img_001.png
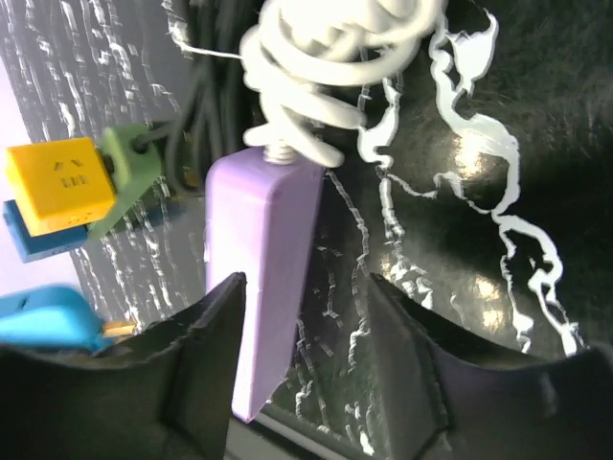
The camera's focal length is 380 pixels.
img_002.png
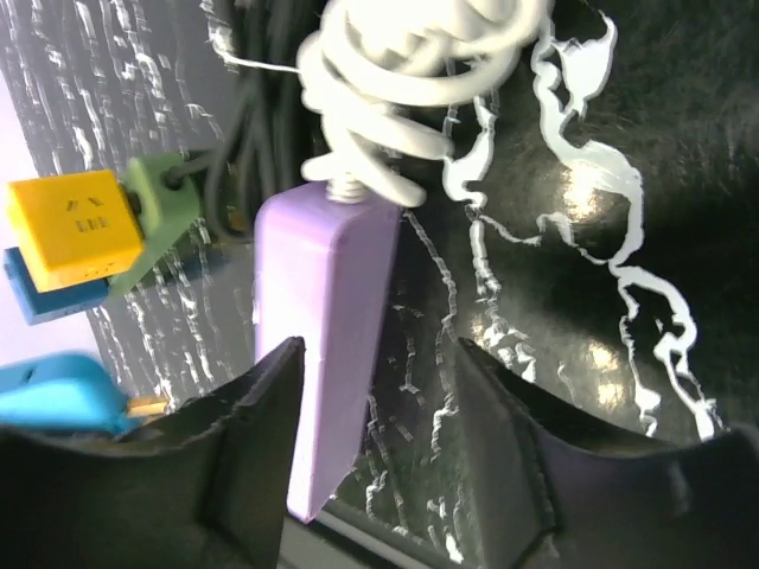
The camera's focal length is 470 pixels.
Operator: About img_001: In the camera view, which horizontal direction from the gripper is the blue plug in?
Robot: Left
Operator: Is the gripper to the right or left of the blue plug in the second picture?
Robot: Right
